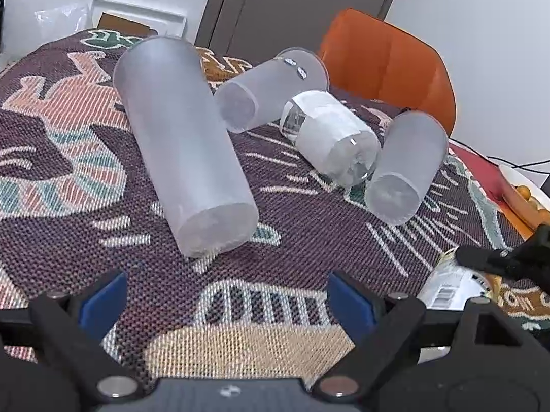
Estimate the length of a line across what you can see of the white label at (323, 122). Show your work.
Real size ≈ 6.4 cm
Edge pixels: (296, 147), (343, 106)
Apparent size = √((343 − 296)² + (147 − 106)²) = 62 px
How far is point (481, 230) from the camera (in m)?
0.407
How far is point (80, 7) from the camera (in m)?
1.439
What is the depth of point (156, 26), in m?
1.600
